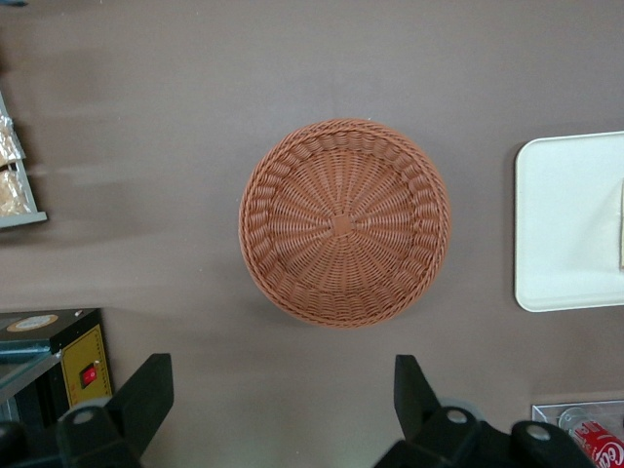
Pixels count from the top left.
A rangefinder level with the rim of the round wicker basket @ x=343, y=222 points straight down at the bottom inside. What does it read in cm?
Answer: ~5 centimeters.
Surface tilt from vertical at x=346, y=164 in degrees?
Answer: ~89 deg.
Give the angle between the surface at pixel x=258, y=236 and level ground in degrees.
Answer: ~59 deg.
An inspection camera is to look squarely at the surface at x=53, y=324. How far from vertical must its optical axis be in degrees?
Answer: ~89 deg.
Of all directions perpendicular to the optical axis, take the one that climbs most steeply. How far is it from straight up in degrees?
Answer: ~81 deg.
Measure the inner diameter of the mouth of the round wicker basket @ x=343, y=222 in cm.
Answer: ~27 centimeters.
